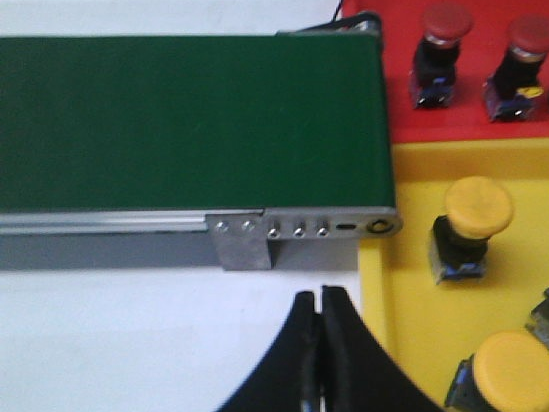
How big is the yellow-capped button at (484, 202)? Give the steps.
Real size ≈ 3.8 cm
Endpoints: (449, 220), (507, 191)
Apparent size = √((507 - 449)² + (220 - 191)²) = 65 px
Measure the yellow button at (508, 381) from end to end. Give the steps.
Real size ≈ 3.7 cm
Endpoints: (488, 402), (543, 347)
Apparent size = √((543 - 488)² + (402 - 347)²) = 78 px
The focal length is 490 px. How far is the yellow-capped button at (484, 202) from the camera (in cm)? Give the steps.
Distance from the camera = focal length · real size / apparent size = 490 · 3.8 / 65 = 28.6 cm
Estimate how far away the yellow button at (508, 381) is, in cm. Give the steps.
Distance from the camera = focal length · real size / apparent size = 490 · 3.7 / 78 = 23.2 cm
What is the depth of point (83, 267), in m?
0.341
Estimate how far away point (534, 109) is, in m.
0.413
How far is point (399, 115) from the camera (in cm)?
41.5
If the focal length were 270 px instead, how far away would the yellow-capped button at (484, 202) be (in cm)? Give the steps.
Distance from the camera = focal length · real size / apparent size = 270 · 3.8 / 65 = 15.8 cm
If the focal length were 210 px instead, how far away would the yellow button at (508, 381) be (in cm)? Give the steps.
Distance from the camera = focal length · real size / apparent size = 210 · 3.7 / 78 = 10.0 cm
